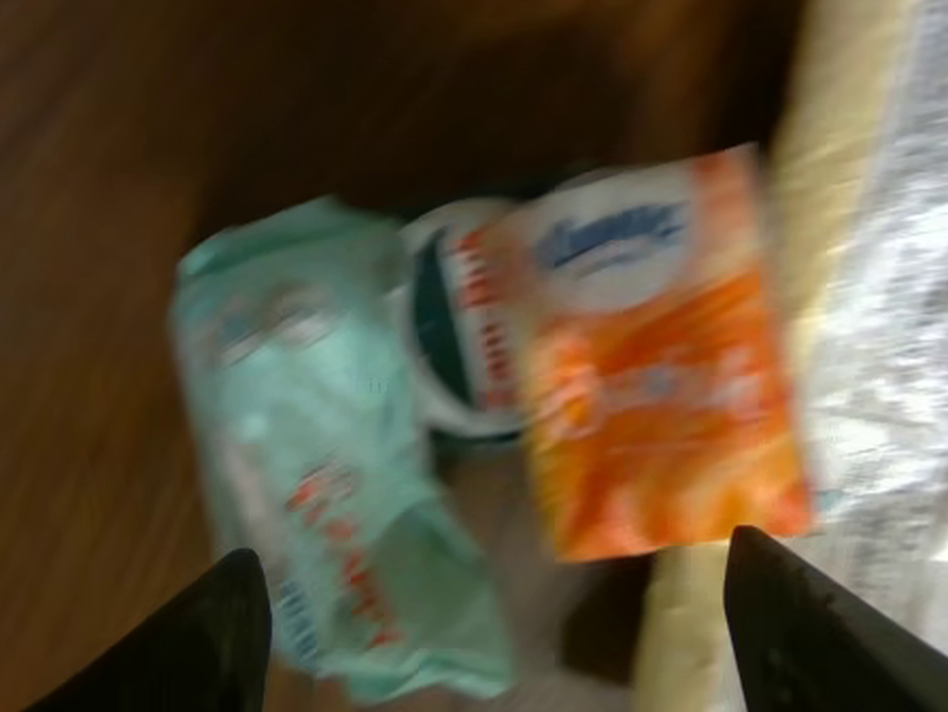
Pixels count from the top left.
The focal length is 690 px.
(1) How long is the crinkled orange-and-white packet, measured along its longest visible side? In mm, please.
Solution: Somewhere around 72 mm.
(2) How wide must the gripper open to fit around the crinkled orange-and-white packet? In mm, please.
Solution: I'd estimate 48 mm.
(3) Quick check: how far is the crinkled orange-and-white packet at pixel [653, 385] from the teal tissue pack at pixel [324, 498]? In mm, please.
Solution: 77 mm or so.
